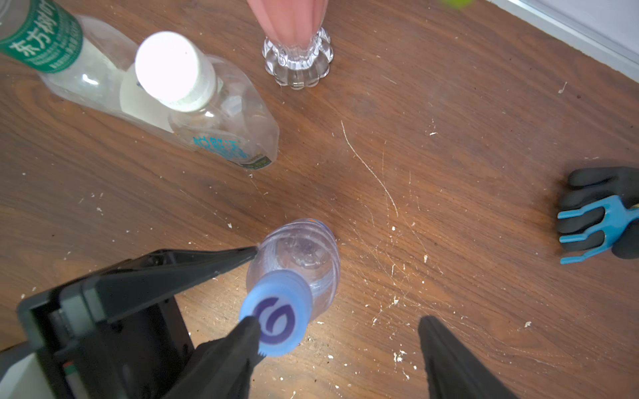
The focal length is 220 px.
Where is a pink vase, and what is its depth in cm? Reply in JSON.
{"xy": [296, 50], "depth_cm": 25.4}
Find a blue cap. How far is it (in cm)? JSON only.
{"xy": [278, 301], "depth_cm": 10.7}
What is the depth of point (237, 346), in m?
0.074
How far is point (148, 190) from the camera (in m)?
0.289
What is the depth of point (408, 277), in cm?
31.1
